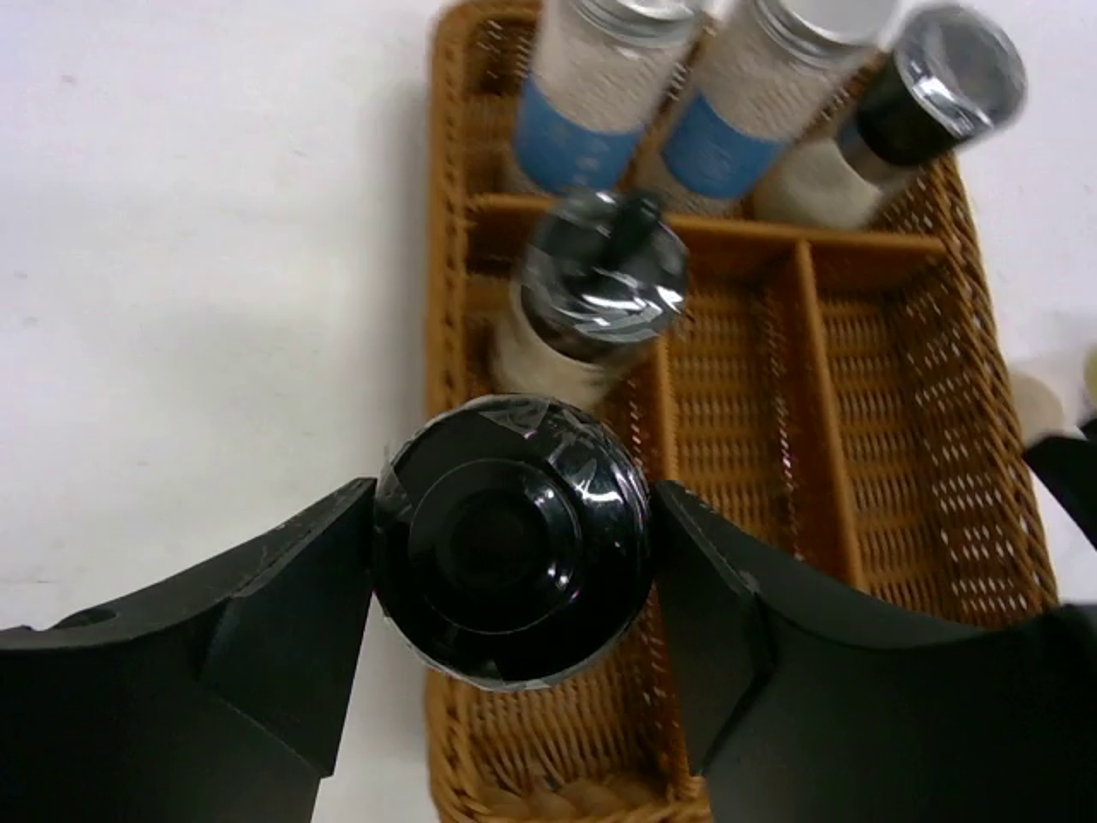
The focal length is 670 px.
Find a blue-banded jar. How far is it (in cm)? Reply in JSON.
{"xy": [607, 55], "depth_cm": 24.7}
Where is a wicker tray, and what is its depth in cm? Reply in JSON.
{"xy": [825, 398], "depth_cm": 32.0}
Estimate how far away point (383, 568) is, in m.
0.128
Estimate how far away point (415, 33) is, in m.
0.394
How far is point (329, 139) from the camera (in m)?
0.365
